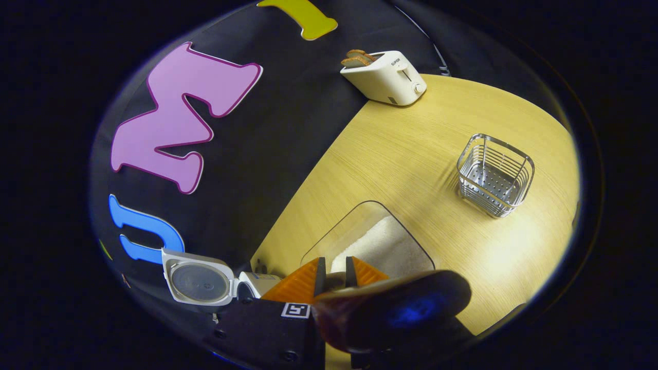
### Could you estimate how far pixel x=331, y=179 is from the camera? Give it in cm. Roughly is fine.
50 centimeters

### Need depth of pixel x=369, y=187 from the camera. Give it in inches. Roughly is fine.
15 inches

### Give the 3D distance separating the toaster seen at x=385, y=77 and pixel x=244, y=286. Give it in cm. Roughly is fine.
68 centimeters

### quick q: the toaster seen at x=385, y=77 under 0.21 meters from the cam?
No

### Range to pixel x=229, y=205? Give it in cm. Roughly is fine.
42 centimeters

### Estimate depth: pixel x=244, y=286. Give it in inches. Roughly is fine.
13 inches

